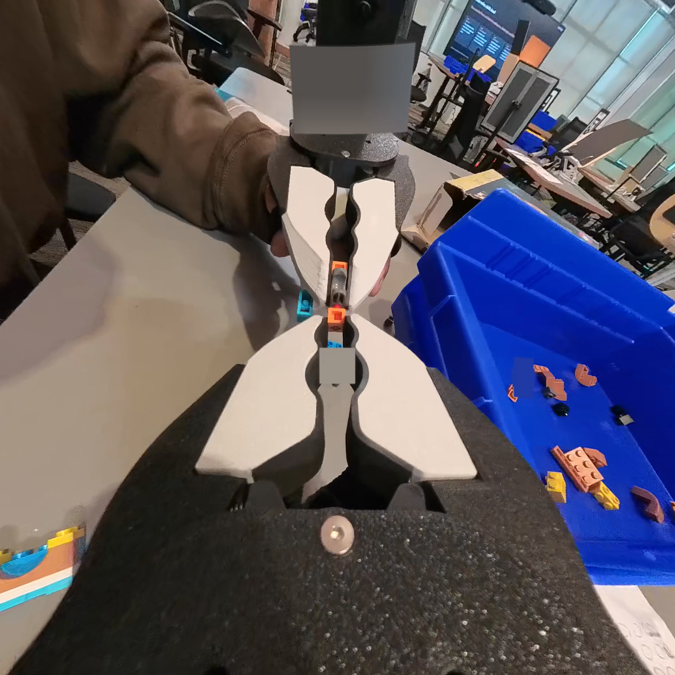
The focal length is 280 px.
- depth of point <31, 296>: 19.1 centimetres
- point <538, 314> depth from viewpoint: 28.2 centimetres
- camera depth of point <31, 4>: 18.7 centimetres
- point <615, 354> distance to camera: 32.8 centimetres
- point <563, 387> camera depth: 27.0 centimetres
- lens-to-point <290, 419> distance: 7.6 centimetres
